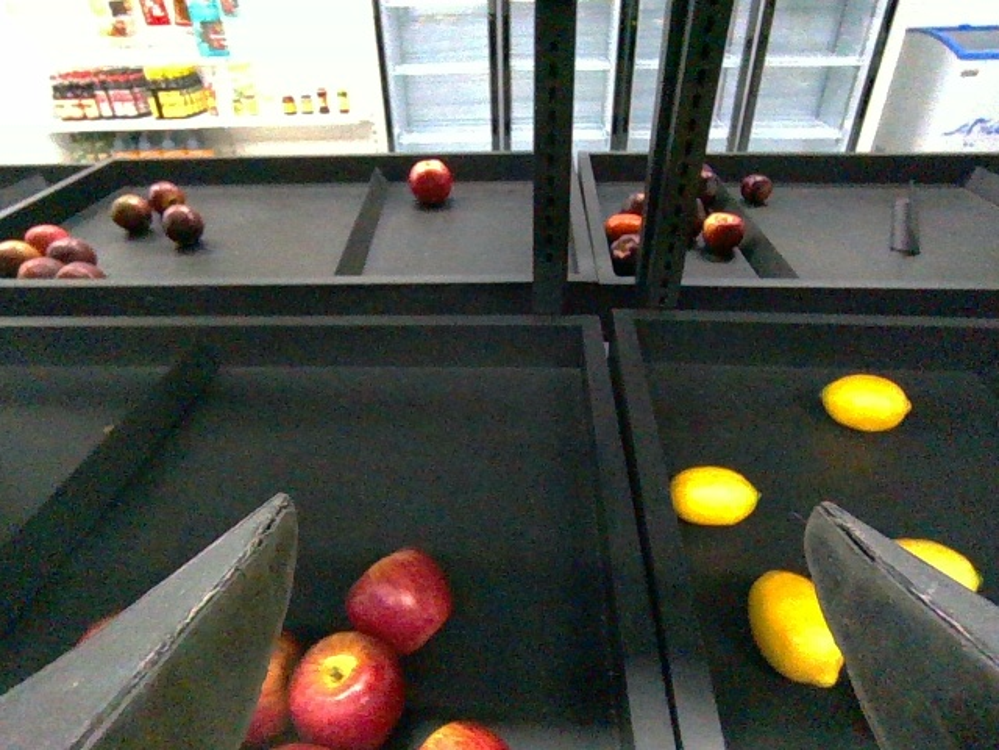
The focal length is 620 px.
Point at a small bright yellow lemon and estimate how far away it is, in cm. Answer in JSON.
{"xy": [714, 496], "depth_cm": 60.3}
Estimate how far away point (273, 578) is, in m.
0.090
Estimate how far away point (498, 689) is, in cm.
48.5
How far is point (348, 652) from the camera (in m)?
0.443
